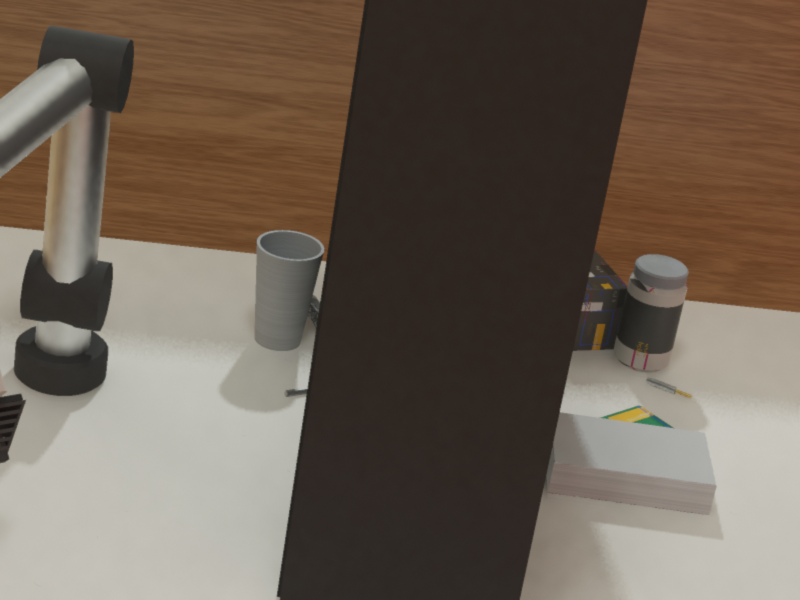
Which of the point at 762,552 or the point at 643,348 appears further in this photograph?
the point at 643,348

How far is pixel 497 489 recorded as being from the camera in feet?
5.388

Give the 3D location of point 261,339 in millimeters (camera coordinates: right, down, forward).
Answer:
(-140, 40, 2094)

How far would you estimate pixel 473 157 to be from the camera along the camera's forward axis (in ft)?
4.985

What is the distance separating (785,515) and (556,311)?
0.499m

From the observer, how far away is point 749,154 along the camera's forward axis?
2547 mm

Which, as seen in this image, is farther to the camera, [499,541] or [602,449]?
[602,449]

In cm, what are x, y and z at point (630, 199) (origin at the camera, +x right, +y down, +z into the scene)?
(28.6, -12.5, 256.6)

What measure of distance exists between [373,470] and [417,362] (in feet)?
0.344

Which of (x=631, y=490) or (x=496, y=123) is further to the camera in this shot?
(x=631, y=490)

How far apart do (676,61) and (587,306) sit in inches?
17.83

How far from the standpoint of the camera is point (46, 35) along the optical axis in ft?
5.969

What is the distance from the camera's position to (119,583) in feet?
5.582

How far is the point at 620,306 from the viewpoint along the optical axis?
2182 millimetres

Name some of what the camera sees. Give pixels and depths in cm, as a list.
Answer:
- box (631, 464): 193.0 cm
- jar (651, 313): 213.4 cm

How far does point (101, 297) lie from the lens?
192.5cm

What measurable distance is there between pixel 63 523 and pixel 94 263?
0.275 m

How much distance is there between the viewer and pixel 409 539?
1.671 m
